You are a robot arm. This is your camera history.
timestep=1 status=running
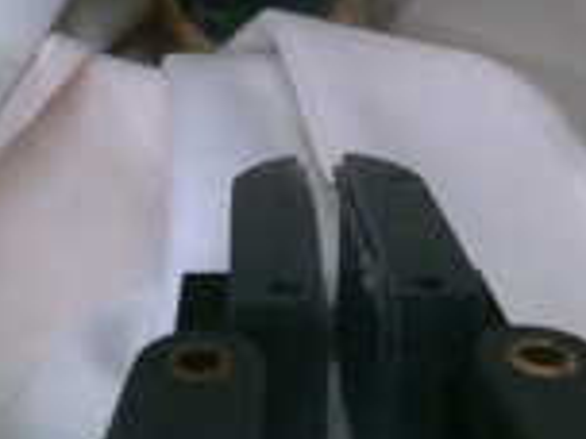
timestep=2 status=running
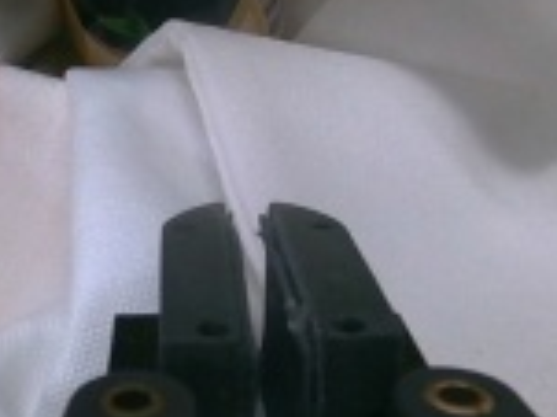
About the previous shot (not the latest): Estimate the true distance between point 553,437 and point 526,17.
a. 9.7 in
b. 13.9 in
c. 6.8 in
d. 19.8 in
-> c. 6.8 in
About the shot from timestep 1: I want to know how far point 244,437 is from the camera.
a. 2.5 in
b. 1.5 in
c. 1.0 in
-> a. 2.5 in
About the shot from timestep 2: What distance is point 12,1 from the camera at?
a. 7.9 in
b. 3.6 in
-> a. 7.9 in
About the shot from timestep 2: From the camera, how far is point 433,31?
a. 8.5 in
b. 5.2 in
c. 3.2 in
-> a. 8.5 in
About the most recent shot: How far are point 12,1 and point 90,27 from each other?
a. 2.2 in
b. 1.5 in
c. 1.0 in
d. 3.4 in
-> c. 1.0 in
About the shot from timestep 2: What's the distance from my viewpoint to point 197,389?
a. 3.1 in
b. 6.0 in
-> a. 3.1 in
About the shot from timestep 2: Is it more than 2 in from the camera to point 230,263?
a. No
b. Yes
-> b. Yes
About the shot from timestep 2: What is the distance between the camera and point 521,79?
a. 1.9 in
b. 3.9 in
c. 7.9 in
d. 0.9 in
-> c. 7.9 in
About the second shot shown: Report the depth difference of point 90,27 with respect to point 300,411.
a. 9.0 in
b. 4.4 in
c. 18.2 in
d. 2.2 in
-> b. 4.4 in
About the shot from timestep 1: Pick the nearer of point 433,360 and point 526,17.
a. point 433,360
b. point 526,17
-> a. point 433,360
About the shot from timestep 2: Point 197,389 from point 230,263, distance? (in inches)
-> 0.8 in
